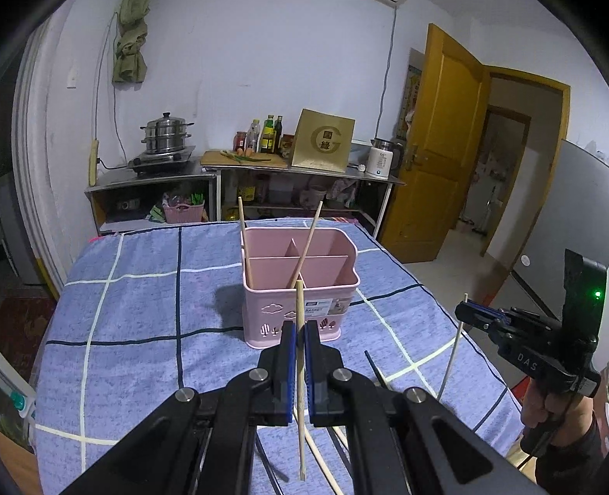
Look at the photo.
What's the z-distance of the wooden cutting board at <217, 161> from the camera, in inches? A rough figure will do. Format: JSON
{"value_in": 43}
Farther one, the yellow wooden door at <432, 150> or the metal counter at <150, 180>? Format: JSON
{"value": "yellow wooden door"}
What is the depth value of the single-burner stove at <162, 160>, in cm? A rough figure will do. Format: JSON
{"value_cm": 96}
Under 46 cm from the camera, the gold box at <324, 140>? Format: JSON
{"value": false}
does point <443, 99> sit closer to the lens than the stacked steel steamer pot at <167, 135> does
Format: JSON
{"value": false}
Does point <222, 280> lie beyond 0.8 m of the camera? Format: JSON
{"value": false}
